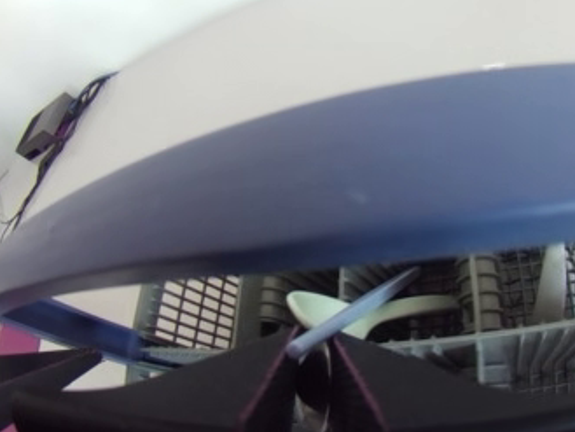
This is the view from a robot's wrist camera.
If I'm looking through this camera, how far away is point (236, 4)?
approx. 59.9 centimeters

Quick one: depth of point (42, 146)?
approx. 84.6 centimeters

What is the distance between the camera and point (432, 20)?
approx. 34.7 centimeters

